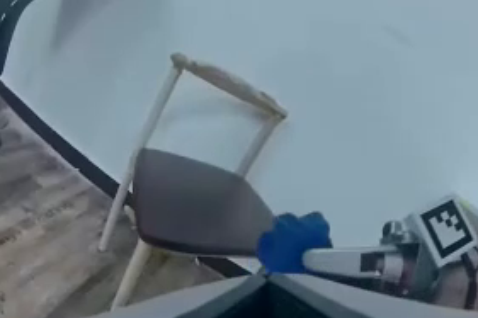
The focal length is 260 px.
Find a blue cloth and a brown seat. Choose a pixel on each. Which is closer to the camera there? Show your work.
Blue cloth: pixel (279, 249), depth ≈ 28.0 cm
Brown seat: pixel (196, 210), depth ≈ 54.9 cm
Comparison: 28.0 < 54.9
Answer: blue cloth
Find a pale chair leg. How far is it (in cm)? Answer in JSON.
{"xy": [140, 257], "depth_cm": 44.0}
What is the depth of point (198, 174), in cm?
69.3
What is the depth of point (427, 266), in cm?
22.7
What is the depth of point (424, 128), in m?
0.756
